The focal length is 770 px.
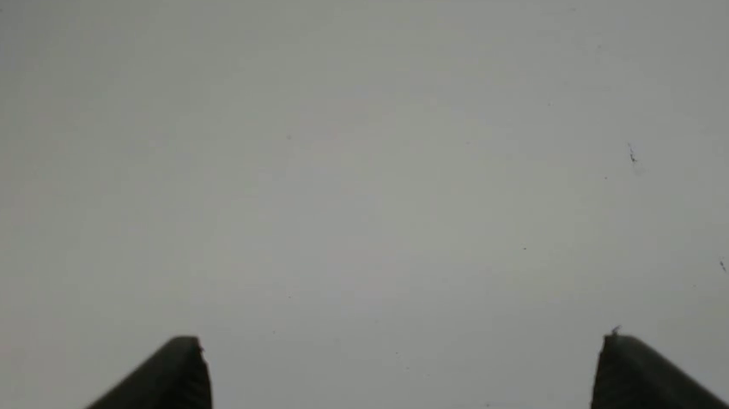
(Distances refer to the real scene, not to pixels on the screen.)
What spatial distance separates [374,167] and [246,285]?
87 millimetres

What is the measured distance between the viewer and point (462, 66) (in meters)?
0.424

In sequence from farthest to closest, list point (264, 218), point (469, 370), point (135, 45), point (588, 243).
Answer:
1. point (135, 45)
2. point (264, 218)
3. point (588, 243)
4. point (469, 370)

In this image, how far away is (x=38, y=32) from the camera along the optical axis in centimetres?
52.4

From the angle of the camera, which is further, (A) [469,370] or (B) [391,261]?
(B) [391,261]

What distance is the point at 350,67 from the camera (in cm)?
44.0

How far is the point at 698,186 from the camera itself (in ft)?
1.089

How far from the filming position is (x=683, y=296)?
290 millimetres

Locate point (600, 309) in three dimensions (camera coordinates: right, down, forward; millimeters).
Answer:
(89, 40, 292)

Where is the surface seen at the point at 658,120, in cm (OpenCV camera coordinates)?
(14.1, -4.0, 36.9)

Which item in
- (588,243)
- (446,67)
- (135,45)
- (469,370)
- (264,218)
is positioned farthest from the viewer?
(135,45)

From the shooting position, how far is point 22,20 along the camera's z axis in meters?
0.541

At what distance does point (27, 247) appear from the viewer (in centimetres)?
36.3

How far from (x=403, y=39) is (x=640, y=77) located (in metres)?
0.137

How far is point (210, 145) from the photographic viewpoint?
403mm

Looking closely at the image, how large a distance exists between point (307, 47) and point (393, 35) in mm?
52

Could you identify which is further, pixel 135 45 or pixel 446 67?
pixel 135 45

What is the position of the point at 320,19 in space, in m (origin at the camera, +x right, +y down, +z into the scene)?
(-0.027, -0.116, 0.485)

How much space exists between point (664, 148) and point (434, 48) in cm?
14.6

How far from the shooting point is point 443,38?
45.0cm

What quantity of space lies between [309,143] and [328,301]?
0.107 meters

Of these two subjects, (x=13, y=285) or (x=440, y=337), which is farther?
(x=13, y=285)

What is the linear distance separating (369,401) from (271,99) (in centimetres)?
20.6
